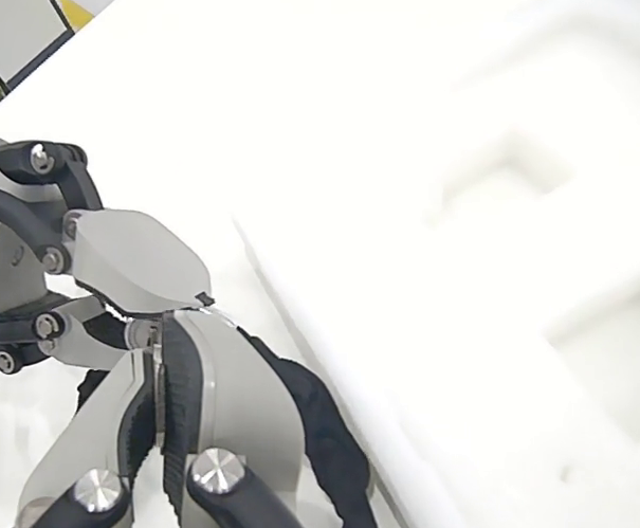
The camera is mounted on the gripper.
In this picture, how far from the camera is pixel <53, 406>?
A: 59.2 cm
B: 27.0 cm
=> B
Give the depth of pixel <241, 220> relative to the camera.
A: 17.2 cm
B: 26.7 cm
=> B
Check whether the distance from the camera to pixel <340, 296> is below 10 cm.
A: No
B: Yes
=> A
What is the distance between the camera and pixel <428, 39>?
A: 35.8 cm
B: 22.0 cm
=> A
Pixel <84, 208> is how far from the camera?
A: 34.9 cm
B: 16.2 cm
=> B
dist pixel <84, 208> to pixel <340, 296>?
A: 11.6 cm
B: 71.2 cm
C: 38.9 cm
D: 21.2 cm
=> A
Please give distance of pixel <382, 83> from pixel <410, 312>.
A: 2.4 cm
B: 4.7 cm
C: 9.1 cm
D: 17.7 cm
=> D
